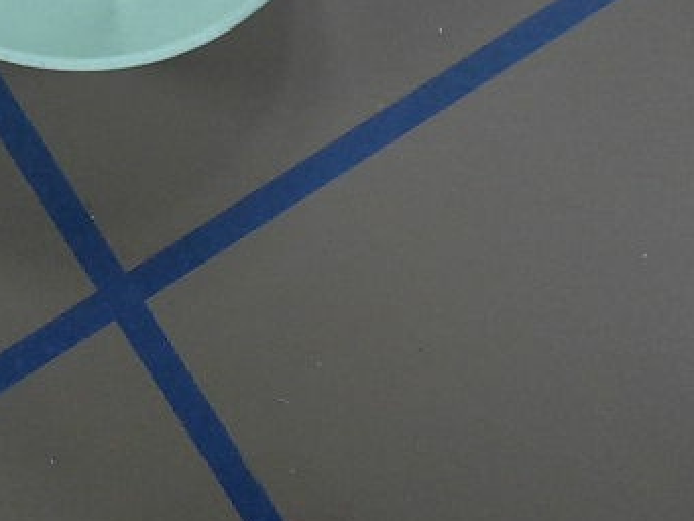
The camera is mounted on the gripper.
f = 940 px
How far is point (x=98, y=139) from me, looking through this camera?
27.8 cm
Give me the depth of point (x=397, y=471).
29.3 cm
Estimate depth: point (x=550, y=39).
29.3 cm
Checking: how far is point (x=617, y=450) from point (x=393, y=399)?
7.2 cm
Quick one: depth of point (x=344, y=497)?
29.1 cm
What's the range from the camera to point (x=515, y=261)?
29.5 cm
